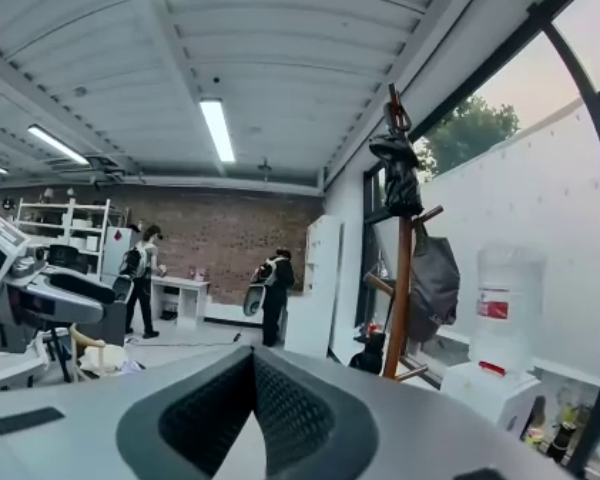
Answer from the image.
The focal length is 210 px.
> Estimate how far from the lens the surface at (x=67, y=153) is. Answer in m.
Looks like 2.02 m.
> What's the range from the camera to the surface at (x=298, y=334)? Answer in m.
The surface at (x=298, y=334) sits about 2.72 m away.
> Which of the surface at (x=164, y=98) or the surface at (x=154, y=61) is the shorter distance from the camera?
The surface at (x=154, y=61) is nearer the lens.
> The surface at (x=231, y=118) is how far from the camera? Answer in m.
Estimated at 2.41 m.
> Estimate the true distance between the surface at (x=154, y=61) and the surface at (x=298, y=334). Answer in m.
Looks like 3.44 m.
> Could you estimate how far the surface at (x=208, y=220) is from the camera? Answer in m.
Its depth is about 3.76 m.
> How much distance separates the camera from the surface at (x=188, y=235)? Answer in m.
About 3.66 m from the camera.
> Estimate the distance that separates the surface at (x=208, y=220) and the surface at (x=188, y=235). Answer in m.
0.48 m
